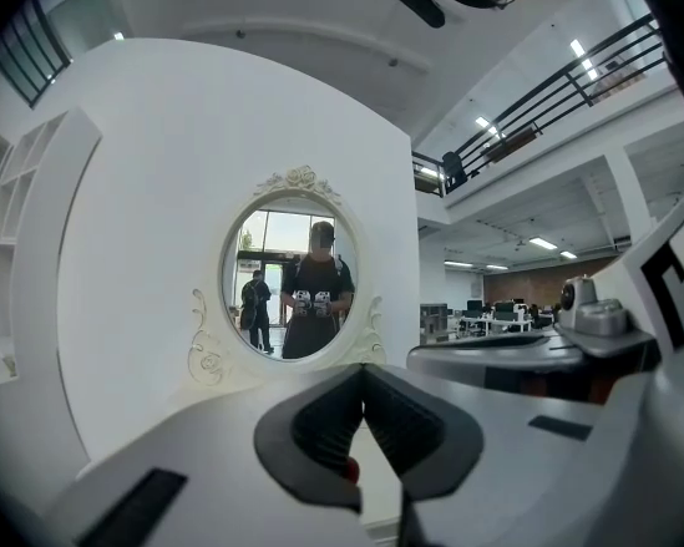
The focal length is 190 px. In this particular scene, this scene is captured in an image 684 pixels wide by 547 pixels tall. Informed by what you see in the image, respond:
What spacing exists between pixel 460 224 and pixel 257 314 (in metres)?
3.298

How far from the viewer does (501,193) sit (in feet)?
5.917

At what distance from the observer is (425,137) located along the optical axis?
3446 mm

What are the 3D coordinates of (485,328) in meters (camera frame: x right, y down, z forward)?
(4.291, 1.689, 4.601)

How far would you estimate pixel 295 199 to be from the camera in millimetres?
647

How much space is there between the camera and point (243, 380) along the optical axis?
51.2cm

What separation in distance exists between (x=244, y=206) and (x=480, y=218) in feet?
10.848

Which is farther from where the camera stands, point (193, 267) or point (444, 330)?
point (444, 330)

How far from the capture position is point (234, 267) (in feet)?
1.889

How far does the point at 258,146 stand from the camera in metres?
0.613

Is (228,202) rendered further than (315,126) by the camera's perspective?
No

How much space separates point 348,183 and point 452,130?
17.048 feet

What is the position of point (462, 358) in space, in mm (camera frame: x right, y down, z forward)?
(62, 45, 81)

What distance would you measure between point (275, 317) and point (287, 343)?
94 mm

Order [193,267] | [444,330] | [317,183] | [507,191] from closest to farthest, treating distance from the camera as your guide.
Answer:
[193,267], [317,183], [507,191], [444,330]

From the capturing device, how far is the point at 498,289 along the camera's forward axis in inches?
189.06

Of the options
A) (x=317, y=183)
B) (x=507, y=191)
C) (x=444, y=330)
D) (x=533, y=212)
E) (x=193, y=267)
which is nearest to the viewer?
(x=193, y=267)

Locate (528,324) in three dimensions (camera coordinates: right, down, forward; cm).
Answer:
(471.3, 133.4, 335.0)

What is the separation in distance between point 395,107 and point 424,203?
2.766 m

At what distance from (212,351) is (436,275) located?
176.95 inches

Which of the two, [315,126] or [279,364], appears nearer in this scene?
[279,364]

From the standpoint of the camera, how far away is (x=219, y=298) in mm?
531

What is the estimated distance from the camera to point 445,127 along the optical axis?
3524 millimetres
